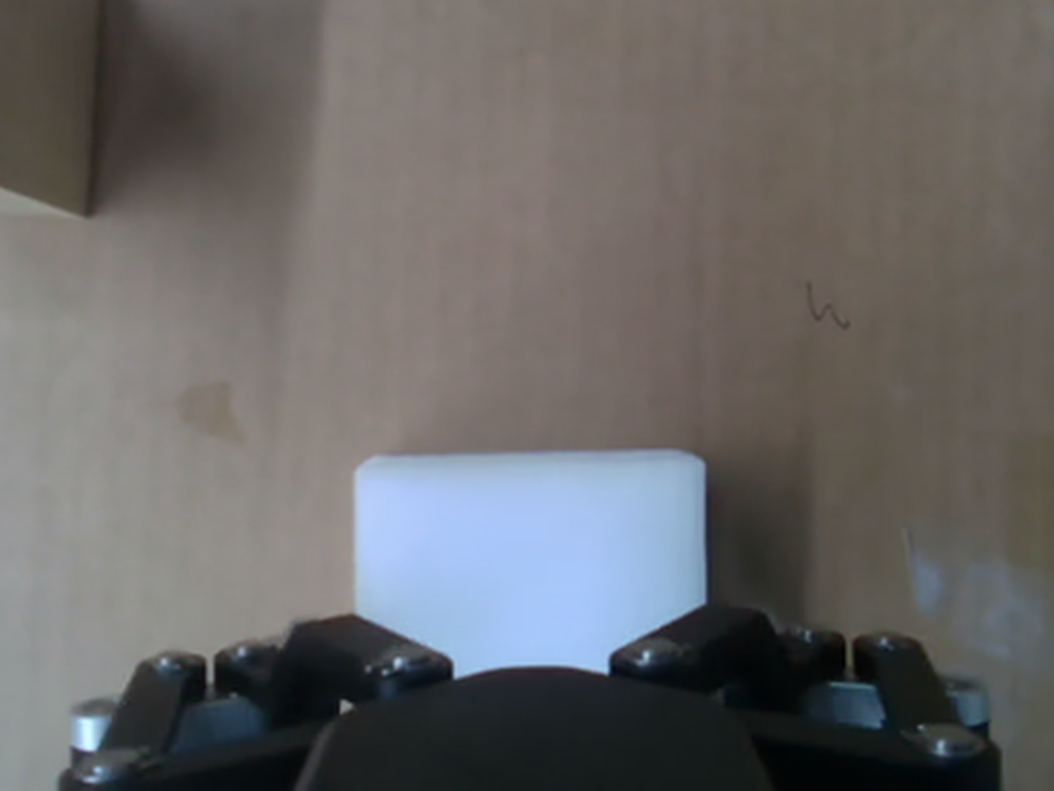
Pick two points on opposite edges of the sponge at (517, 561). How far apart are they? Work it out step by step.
Actual size ≈ 6.8 cm
Endpoints: (354, 565), (705, 557)
Apparent size = √((705 - 354)² + (565 - 557)²) = 351 px
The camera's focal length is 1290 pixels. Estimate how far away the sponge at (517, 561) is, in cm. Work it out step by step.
Distance from the camera = focal length · actual size / apparent size = 1290 · 6.8 / 351 = 25.0 cm
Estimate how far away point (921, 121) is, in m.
0.289
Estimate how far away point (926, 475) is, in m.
0.283
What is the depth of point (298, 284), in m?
0.285
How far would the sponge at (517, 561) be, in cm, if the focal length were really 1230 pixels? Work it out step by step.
Distance from the camera = focal length · actual size / apparent size = 1230 · 6.8 / 351 = 23.8 cm
